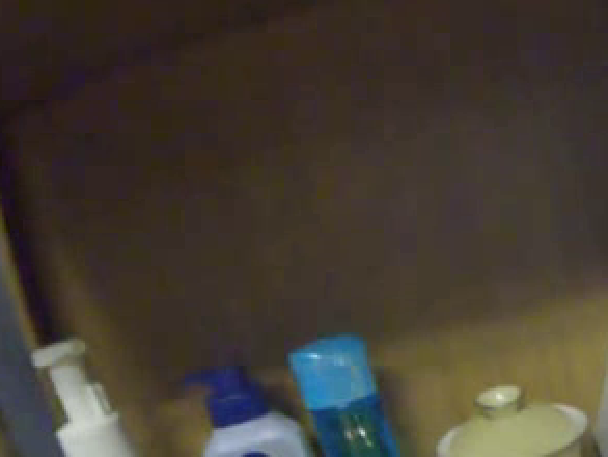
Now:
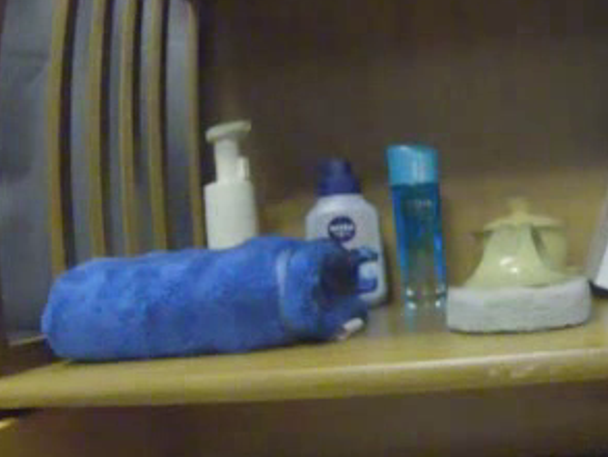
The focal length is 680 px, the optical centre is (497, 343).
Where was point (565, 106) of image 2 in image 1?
[535, 208]
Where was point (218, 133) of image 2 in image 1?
[52, 357]
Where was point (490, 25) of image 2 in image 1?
[404, 92]
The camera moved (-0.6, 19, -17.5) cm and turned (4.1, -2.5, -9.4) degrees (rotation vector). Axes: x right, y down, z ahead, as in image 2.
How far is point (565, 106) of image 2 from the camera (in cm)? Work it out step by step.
In image 1: (535, 208)
Lens distortion: too large to triangulate
Estimated depth: about 59.2 cm
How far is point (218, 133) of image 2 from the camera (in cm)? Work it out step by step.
In image 1: (52, 357)
Lens distortion: too large to triangulate
Estimated depth: about 50.7 cm
